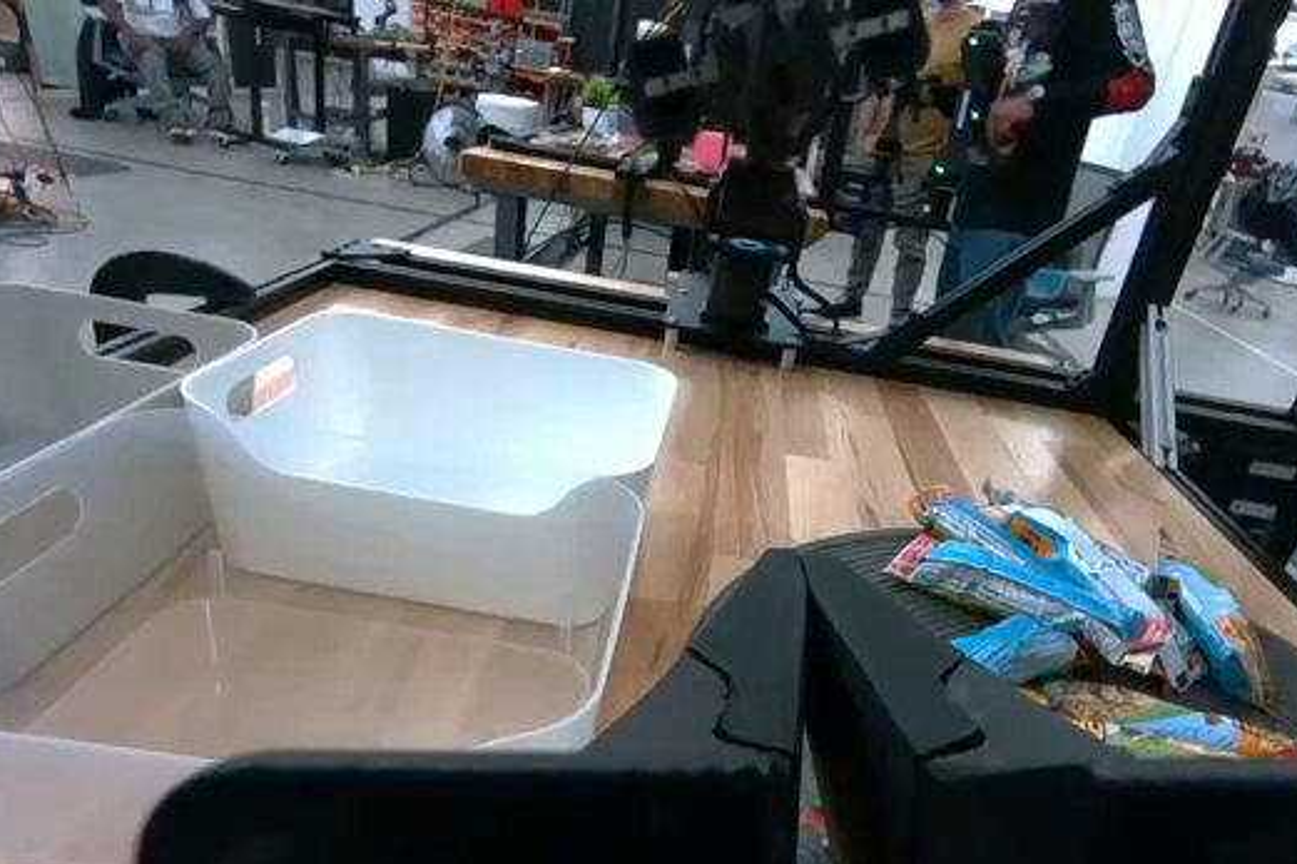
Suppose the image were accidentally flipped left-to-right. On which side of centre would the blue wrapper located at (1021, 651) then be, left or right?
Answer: left
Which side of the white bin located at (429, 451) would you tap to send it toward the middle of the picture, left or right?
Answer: left
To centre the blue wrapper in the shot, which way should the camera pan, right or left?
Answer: right
